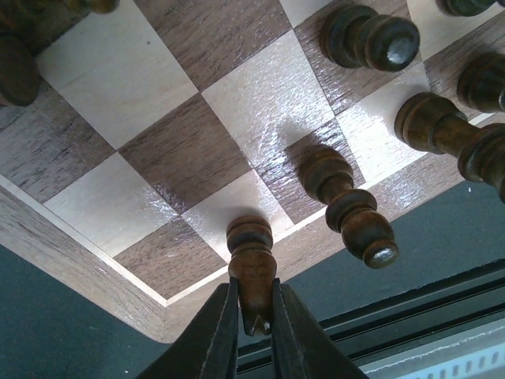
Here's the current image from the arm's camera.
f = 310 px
Input: how far to the round brown disc at pixel x=20, y=80 from the fingertips
No need to be exact. Say it as you would aloud.
Output: eight centimetres
Input: From the tips of the fingers, how far is it to the dark brown wooden chessman at pixel x=353, y=216? No need to be exact. Say it as you would aloud.
Output: four centimetres
